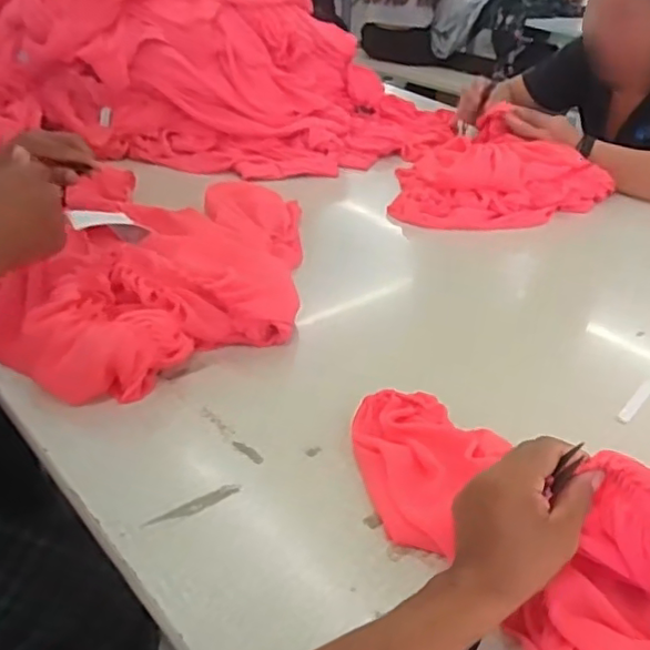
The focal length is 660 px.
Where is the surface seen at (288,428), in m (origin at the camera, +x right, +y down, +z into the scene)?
(-0.031, 0.099, 0.620)

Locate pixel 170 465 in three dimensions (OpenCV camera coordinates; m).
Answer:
(-0.128, 0.121, 0.567)

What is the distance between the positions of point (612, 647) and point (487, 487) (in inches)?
5.13

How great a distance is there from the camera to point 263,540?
0.514 m

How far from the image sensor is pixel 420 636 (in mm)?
368

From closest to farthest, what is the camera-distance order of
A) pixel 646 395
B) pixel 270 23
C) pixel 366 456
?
pixel 366 456, pixel 646 395, pixel 270 23

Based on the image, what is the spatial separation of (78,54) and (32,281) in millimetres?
532

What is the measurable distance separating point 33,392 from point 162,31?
0.710 metres

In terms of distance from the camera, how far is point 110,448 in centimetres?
57.4

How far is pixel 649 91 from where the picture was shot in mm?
1264

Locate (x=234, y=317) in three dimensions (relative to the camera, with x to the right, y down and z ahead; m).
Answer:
(-0.090, -0.004, 0.704)

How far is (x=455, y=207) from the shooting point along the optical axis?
3.406 feet

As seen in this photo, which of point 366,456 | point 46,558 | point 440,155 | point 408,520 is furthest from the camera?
point 440,155

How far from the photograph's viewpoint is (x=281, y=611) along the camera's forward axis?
1.508 feet

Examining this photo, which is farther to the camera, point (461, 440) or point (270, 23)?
point (270, 23)

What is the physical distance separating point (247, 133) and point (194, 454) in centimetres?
73.2

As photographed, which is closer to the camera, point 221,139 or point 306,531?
point 306,531

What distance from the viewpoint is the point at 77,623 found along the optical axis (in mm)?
832

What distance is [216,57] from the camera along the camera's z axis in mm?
1150

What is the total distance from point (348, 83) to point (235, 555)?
106.8 centimetres

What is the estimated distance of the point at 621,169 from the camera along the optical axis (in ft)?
3.742

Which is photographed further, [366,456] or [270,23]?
[270,23]

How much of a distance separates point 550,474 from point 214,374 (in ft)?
1.265
